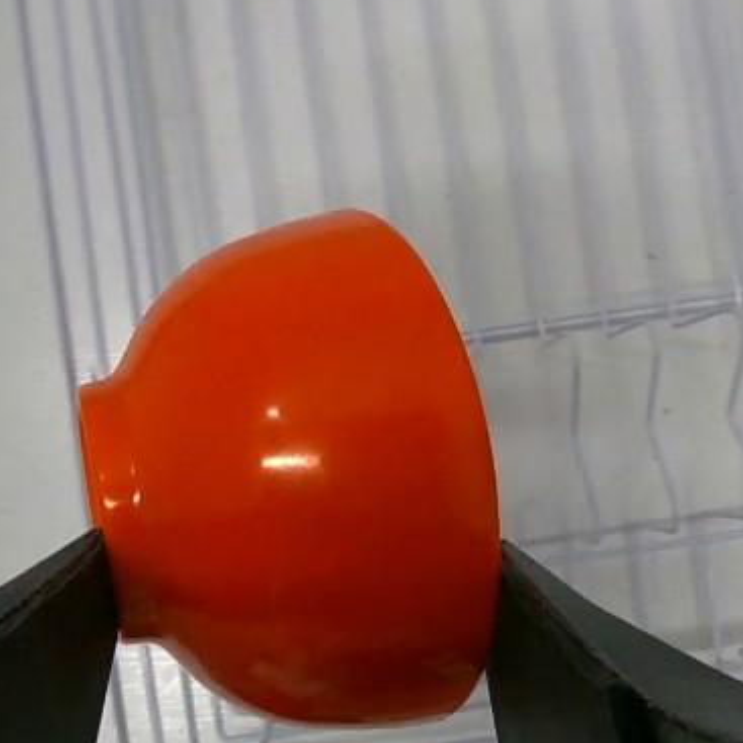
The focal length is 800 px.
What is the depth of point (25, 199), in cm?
38.4
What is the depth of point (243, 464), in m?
0.12
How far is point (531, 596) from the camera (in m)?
0.12
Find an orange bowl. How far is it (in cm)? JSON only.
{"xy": [300, 474], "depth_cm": 12.3}
